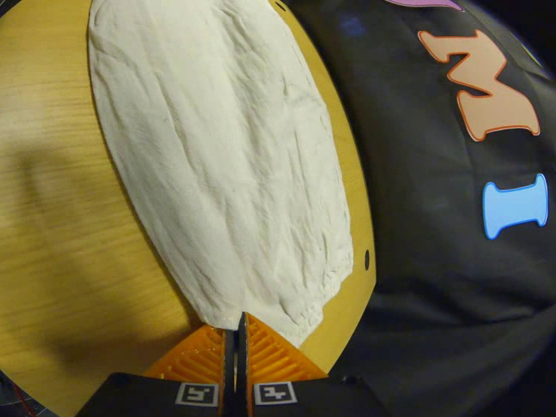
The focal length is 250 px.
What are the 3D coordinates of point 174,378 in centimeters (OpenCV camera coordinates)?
(-3.6, 7.6, 6.5)

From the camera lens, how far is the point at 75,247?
0.074m

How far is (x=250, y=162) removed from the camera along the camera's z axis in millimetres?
173

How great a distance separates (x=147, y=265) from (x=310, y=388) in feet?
0.322

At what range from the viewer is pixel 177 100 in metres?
0.114

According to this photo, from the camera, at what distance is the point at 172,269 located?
114 millimetres

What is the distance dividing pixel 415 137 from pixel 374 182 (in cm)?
18.7

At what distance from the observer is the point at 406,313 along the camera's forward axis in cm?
67.8

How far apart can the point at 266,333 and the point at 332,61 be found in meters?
0.745

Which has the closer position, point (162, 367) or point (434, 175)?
point (162, 367)

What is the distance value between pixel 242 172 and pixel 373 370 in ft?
2.814

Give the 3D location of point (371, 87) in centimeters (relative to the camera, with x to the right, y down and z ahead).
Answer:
(26.6, -36.0, 52.9)

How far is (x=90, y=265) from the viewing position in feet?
0.258

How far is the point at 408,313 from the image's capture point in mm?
672

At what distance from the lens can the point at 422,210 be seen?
55.9 cm

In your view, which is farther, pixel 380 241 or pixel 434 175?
pixel 380 241

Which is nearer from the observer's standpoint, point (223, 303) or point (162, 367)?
point (162, 367)
